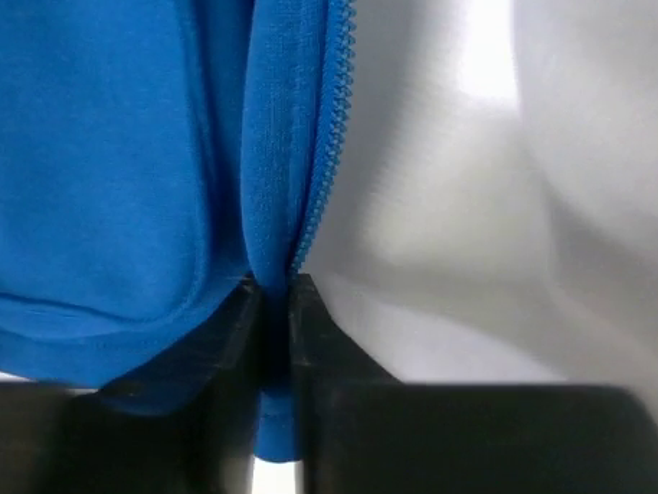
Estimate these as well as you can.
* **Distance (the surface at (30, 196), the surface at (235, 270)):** 0.075 metres
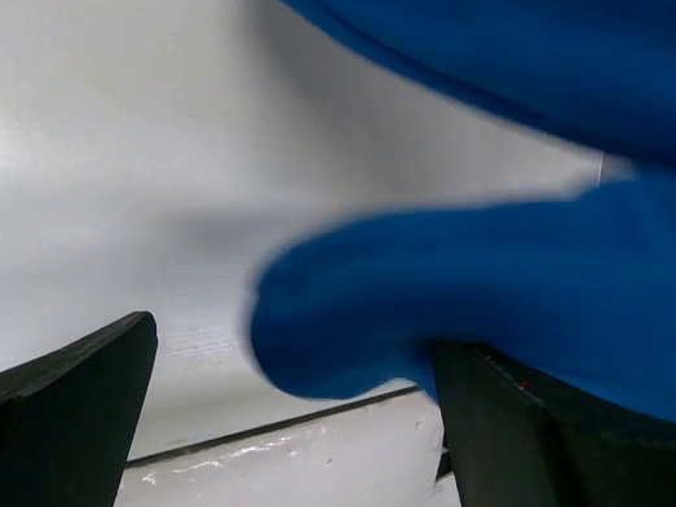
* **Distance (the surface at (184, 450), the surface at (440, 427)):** 0.319 metres
